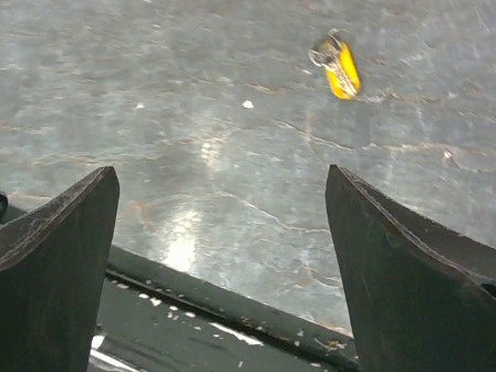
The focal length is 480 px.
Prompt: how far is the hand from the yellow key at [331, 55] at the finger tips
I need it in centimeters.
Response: 25.6 centimeters

